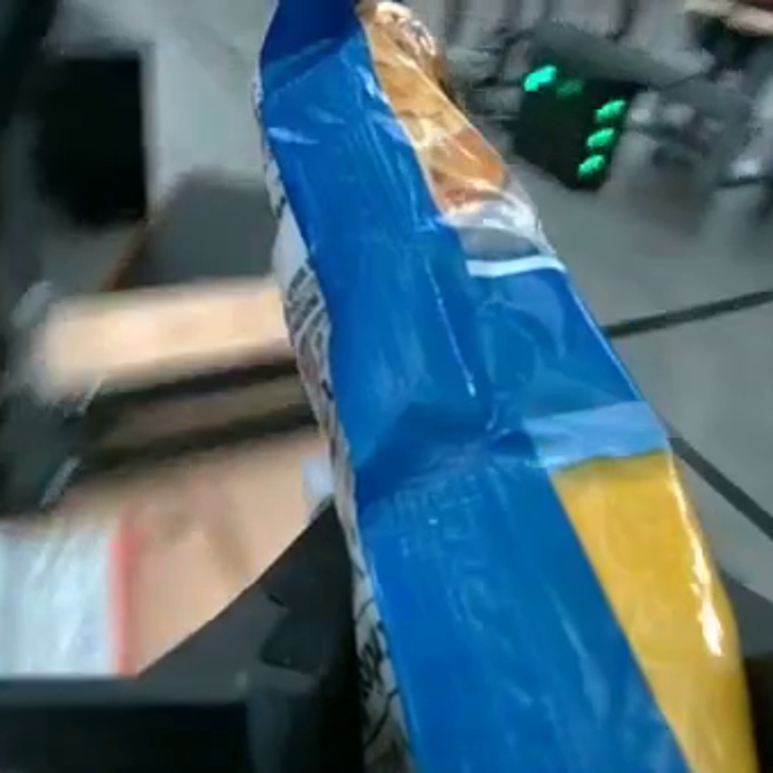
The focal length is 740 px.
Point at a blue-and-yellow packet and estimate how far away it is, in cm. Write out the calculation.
Position in the image: (489, 457)
Edge pixels: (330, 447), (634, 387)
Apparent span = √((634 − 330)² + (447 − 387)²) = 310 px
Physical span ≈ 3.0 cm
Depth = focal length × physical span / apparent span = 740 × 3.0 / 310 = 7.2 cm
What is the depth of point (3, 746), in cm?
3.5
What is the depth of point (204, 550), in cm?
42.3
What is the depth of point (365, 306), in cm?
7.9
